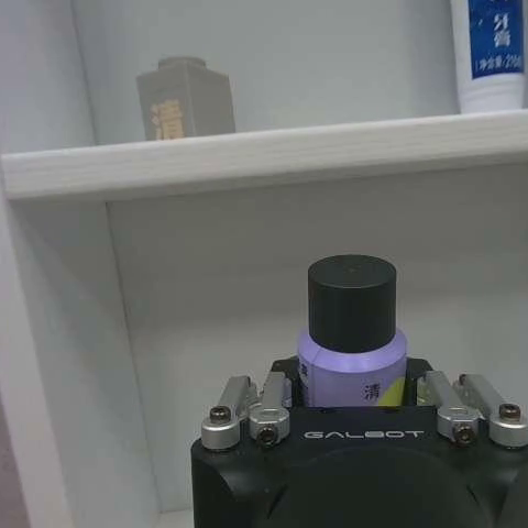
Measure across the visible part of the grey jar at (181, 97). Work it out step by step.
Actual span ≈ 4.5 cm
Endpoints: (140, 102), (231, 92)
Span in pixels = sqrt((231 - 140)^2 + (102 - 92)^2) = 92 px
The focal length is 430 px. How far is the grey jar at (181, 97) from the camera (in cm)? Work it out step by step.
Distance = focal length * actual span / span in pixels = 430 * 4.5 / 92 = 21.0 cm
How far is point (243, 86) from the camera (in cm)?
25.6
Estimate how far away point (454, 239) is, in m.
0.280
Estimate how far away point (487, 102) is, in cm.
22.4
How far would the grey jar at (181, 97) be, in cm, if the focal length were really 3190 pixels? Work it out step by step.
Distance = focal length * actual span / span in pixels = 3190 * 4.5 / 92 = 156.0 cm
